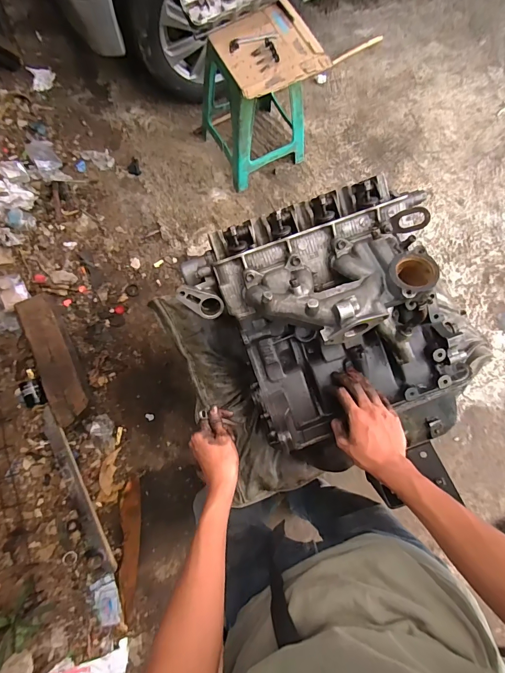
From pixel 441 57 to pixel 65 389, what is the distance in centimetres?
207.4

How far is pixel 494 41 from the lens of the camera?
5.288 feet

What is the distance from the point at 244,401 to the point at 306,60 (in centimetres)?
101.2

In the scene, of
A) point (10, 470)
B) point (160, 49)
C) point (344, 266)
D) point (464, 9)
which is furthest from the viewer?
point (464, 9)

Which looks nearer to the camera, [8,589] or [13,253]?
[8,589]

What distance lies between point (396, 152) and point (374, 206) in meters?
1.212

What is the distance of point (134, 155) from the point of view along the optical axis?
57.82 inches

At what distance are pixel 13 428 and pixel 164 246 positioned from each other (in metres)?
0.813

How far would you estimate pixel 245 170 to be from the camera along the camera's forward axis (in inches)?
55.11

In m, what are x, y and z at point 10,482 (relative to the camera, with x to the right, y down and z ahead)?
(-0.748, 0.451, 1.102)

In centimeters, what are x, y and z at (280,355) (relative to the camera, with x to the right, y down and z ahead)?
(4.7, 3.2, 60.0)

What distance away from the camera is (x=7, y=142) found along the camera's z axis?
1.406 metres

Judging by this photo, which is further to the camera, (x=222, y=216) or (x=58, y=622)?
(x=222, y=216)

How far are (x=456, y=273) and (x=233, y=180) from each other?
3.159ft

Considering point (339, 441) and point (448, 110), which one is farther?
point (448, 110)

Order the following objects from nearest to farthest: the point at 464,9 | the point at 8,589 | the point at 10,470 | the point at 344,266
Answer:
the point at 344,266 < the point at 8,589 < the point at 10,470 < the point at 464,9

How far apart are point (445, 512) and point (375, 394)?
0.569 ft

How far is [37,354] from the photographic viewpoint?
119.4 cm

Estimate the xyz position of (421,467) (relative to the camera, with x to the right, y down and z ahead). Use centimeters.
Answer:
(24.1, 18.6, 50.6)

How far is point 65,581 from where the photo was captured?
42.44 inches

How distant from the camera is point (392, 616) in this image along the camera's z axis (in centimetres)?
35.7

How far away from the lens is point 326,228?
538 millimetres

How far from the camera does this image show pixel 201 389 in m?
0.768
